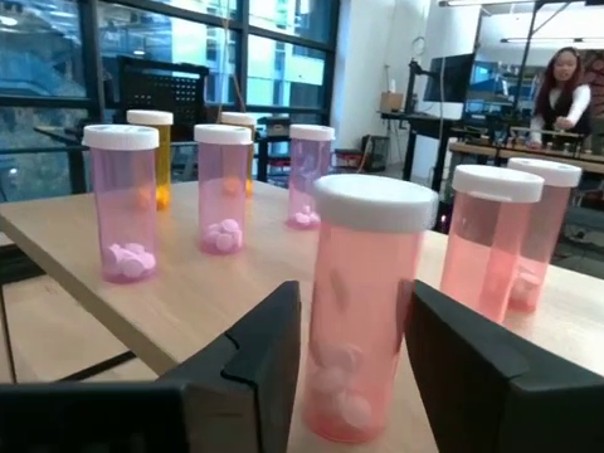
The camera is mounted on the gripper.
am i right that the red bottle at [368, 302] is further from camera than the spot at pixel [463, 62]
Return a boolean.
Answer:
False
What's the camera's distance to the spot at pixel [350, 23]? Tell me briefly.
Answer:
Approximately 476.9 cm.
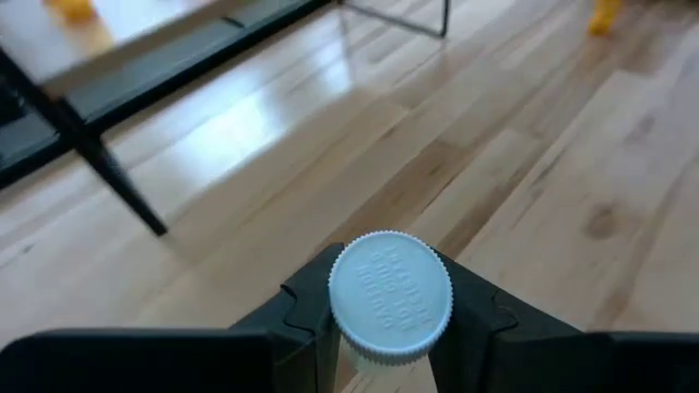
am i right that the white-capped bottle at [390, 295] is further from camera than the spot at pixel [355, 114]
Return a boolean.
Answer:
False
What's the camera's distance to the spot at pixel [190, 243]? Tell me briefly.
Answer:
Approximately 29.4 cm.
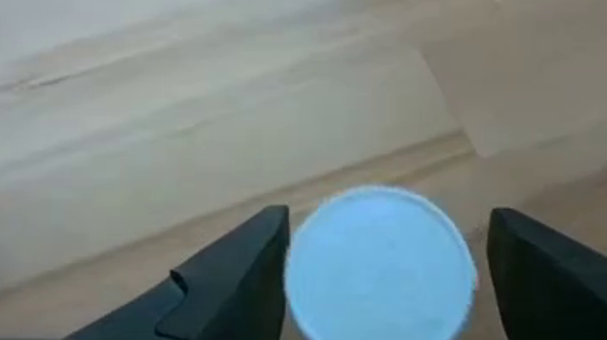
am i right that the spot at pixel [40, 293] is further from camera than the teal bottle at [380, 286]
Return a boolean.
Answer:
True
What's the camera's distance to the spot at pixel [520, 0]? Tell me briefly.
Answer:
Approximately 16.7 cm.
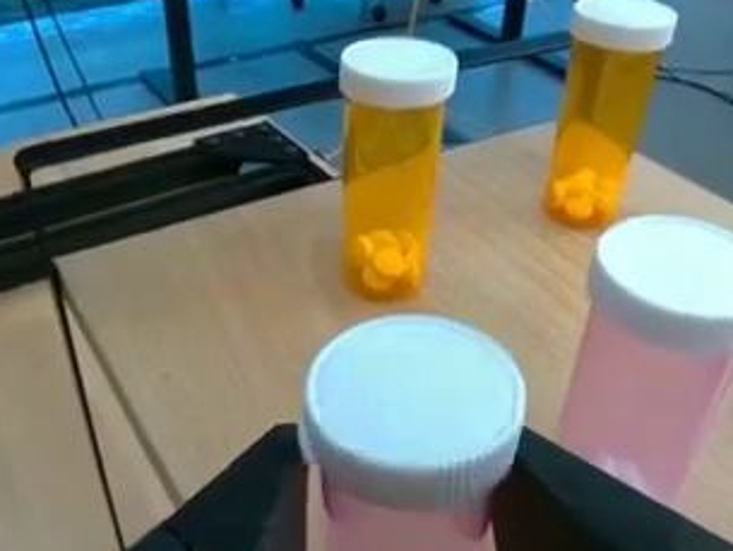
am i right that the spot at pixel [618, 294] is further from camera than the shelf at [164, 403]
Return a boolean.
Answer:
False
What's the camera's distance to the pink bottle at [414, 518]? Tell me briefly.
Answer:
Approximately 8.8 cm.
